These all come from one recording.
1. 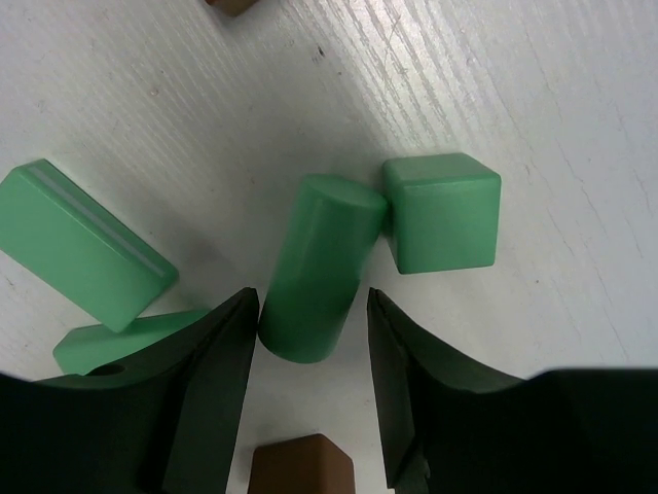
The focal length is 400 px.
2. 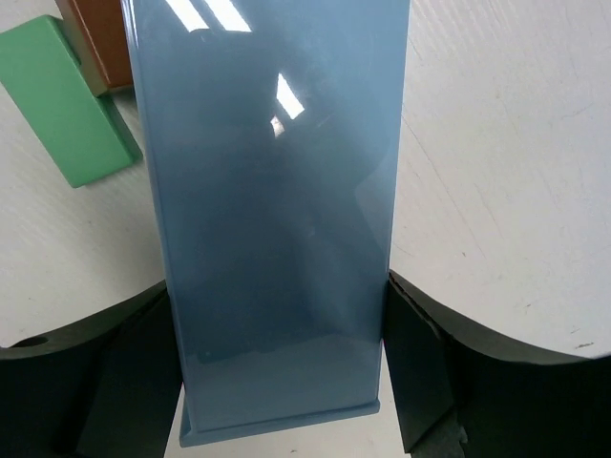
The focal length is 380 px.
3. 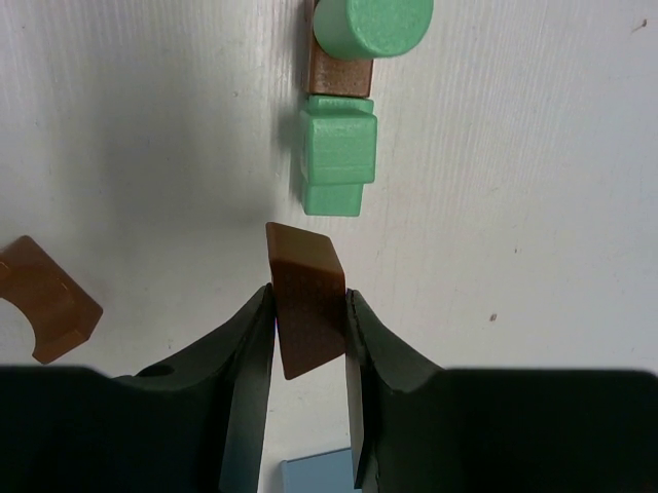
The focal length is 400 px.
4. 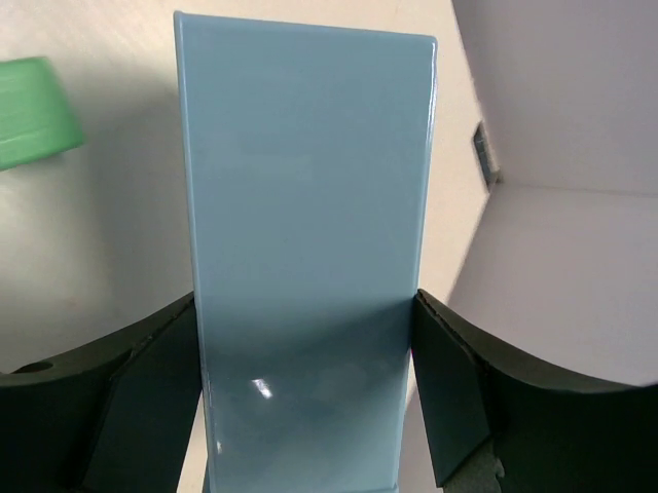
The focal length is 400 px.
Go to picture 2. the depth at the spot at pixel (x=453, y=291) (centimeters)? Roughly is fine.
22

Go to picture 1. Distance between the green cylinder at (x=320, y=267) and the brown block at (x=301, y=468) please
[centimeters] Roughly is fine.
11

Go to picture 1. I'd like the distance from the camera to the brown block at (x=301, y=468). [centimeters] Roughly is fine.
18

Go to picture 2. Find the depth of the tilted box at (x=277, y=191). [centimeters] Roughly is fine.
11

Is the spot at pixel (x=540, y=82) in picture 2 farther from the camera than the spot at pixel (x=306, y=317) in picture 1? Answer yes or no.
yes

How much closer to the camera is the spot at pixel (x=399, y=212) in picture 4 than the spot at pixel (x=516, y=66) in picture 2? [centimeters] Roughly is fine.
5

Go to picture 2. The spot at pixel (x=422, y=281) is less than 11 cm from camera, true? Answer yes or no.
no

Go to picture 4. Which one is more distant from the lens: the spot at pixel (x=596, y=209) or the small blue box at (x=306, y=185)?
spot at pixel (x=596, y=209)

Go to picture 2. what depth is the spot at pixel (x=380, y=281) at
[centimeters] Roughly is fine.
12

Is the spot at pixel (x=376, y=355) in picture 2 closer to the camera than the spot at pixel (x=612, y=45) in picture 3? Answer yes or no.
yes

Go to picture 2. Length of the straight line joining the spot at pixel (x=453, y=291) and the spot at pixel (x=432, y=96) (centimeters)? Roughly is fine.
11

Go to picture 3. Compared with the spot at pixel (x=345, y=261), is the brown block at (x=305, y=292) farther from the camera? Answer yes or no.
no

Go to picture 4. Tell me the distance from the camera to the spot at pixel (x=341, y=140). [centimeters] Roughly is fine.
11

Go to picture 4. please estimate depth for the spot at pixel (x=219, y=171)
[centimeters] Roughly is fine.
11

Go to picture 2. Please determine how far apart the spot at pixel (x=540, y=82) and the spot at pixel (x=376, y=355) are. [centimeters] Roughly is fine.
15

